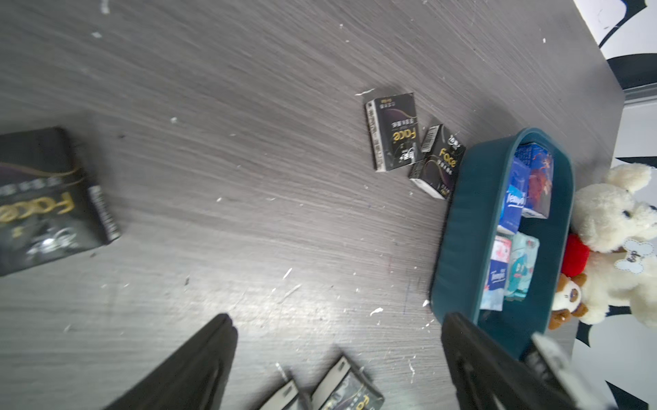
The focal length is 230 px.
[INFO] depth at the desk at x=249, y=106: 6.9 inches.
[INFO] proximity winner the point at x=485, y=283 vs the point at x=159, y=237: The point at x=159, y=237.
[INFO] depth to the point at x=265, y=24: 6.9 inches.
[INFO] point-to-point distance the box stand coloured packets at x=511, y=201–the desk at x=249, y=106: 10.6 inches.
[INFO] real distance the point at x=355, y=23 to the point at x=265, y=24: 3.3 inches.
